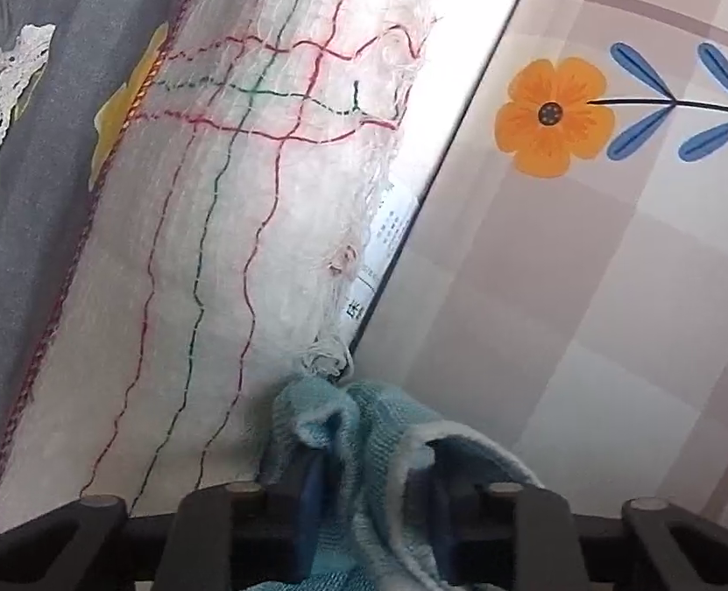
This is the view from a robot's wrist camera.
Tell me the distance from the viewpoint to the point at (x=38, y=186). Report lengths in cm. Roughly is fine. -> Estimated at 24cm.
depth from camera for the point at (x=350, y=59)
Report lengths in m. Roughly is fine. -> Close to 0.14m.
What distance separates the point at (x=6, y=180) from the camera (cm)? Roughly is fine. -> Approximately 29cm.
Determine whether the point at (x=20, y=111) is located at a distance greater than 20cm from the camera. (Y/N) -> Y
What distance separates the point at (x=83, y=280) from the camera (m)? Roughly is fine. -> About 0.19m from the camera.
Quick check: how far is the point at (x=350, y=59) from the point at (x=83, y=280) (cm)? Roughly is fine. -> About 10cm apart.
